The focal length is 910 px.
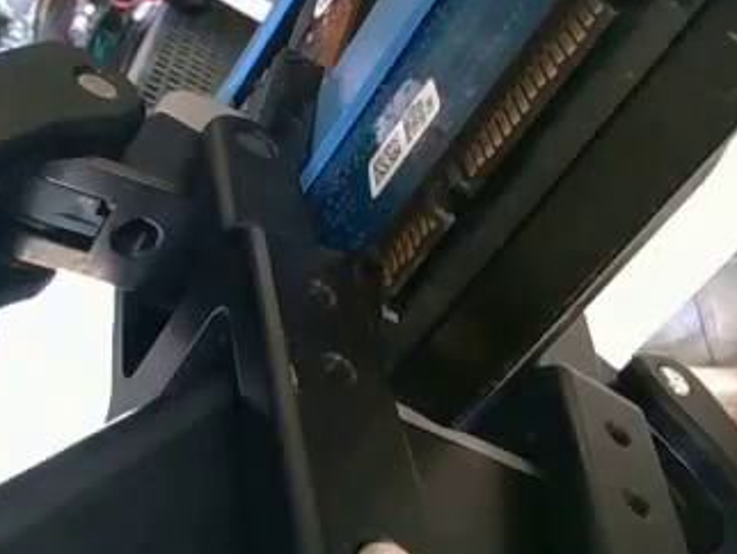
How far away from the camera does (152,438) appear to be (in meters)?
0.08

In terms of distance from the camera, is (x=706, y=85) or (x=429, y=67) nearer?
(x=706, y=85)

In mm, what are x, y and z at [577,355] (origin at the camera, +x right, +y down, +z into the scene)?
(27, 10, 119)

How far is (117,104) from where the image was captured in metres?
0.10

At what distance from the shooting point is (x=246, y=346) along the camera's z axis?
0.283 ft

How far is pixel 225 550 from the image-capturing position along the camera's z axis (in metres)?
0.07

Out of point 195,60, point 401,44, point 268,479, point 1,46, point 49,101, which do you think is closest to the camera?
point 268,479

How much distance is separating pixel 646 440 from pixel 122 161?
0.224 feet

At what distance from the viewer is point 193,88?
0.34 metres

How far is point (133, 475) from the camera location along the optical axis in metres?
0.07

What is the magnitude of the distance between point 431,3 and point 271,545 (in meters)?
0.08

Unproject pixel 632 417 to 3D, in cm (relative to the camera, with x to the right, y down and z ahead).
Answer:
(3.0, 1.6, 10.6)

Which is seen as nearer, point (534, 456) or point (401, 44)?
point (534, 456)

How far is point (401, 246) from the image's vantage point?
0.366 feet

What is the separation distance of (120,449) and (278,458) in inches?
0.51

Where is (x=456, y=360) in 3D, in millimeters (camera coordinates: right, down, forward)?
(11, 10, 113)

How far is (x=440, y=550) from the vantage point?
73 mm

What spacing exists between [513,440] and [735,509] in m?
0.03

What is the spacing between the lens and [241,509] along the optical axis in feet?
0.25

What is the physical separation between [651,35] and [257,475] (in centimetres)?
5.7

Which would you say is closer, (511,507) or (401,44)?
(511,507)

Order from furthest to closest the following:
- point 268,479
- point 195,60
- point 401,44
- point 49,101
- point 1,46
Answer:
point 1,46 → point 195,60 → point 401,44 → point 49,101 → point 268,479

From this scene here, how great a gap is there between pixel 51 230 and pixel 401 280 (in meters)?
0.04
